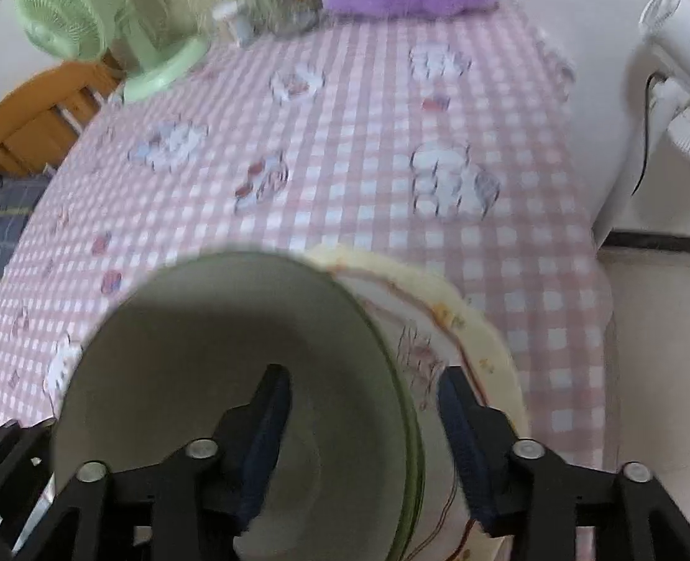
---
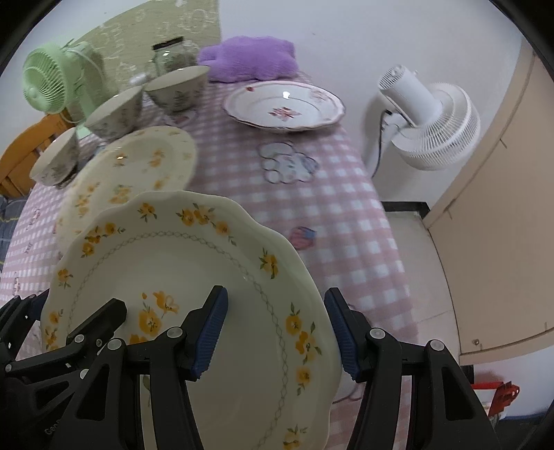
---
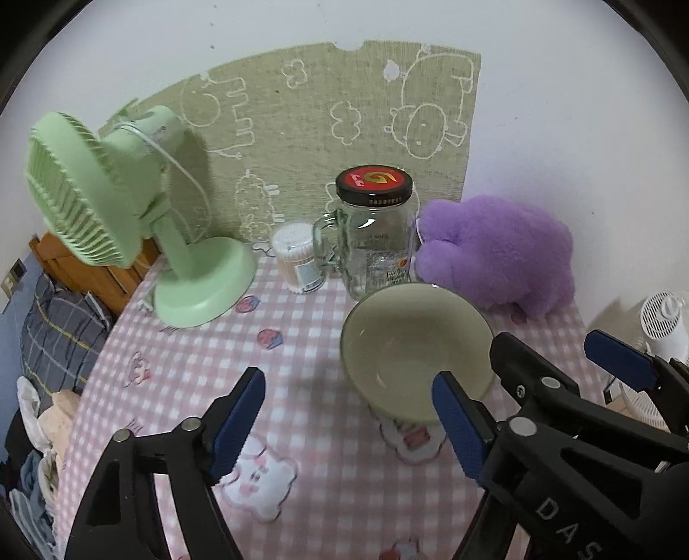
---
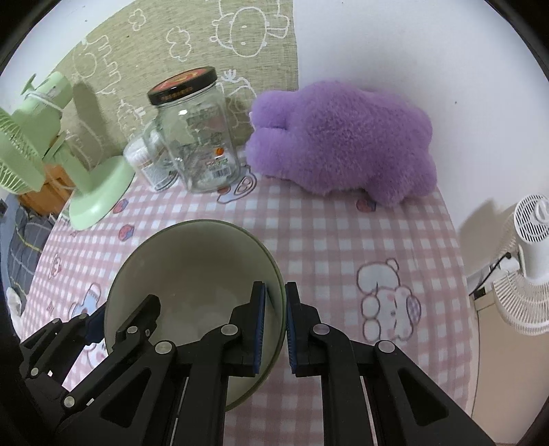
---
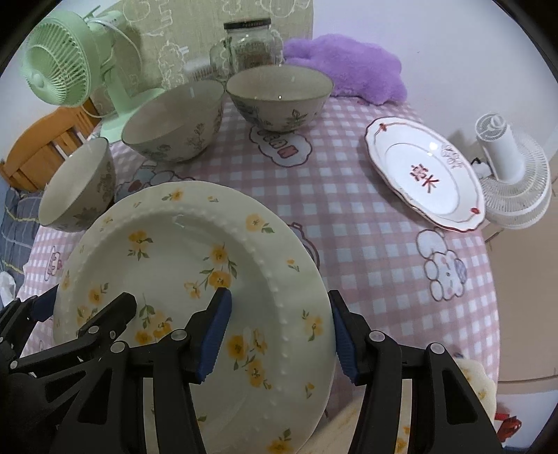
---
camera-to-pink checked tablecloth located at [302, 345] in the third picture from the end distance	27.8 cm
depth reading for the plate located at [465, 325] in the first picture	17.2 cm
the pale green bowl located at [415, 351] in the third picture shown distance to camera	23.1 cm
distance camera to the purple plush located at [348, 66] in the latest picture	24.6 cm
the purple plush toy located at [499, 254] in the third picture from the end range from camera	25.1 cm
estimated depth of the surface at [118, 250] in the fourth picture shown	21.9 cm
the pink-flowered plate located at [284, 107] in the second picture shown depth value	29.6 cm
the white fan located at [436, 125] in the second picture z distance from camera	33.7 cm
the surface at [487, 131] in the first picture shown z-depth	28.1 cm
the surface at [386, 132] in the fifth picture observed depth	21.9 cm
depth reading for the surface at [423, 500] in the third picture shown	17.0 cm
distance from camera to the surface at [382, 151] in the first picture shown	29.8 cm
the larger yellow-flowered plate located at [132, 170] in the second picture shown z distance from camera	22.5 cm
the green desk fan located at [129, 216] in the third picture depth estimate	16.1 cm
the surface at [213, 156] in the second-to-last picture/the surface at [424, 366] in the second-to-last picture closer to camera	the surface at [424, 366] in the second-to-last picture
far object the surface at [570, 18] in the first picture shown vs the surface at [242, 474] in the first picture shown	the surface at [570, 18] in the first picture shown
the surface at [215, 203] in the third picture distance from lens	35.8 cm
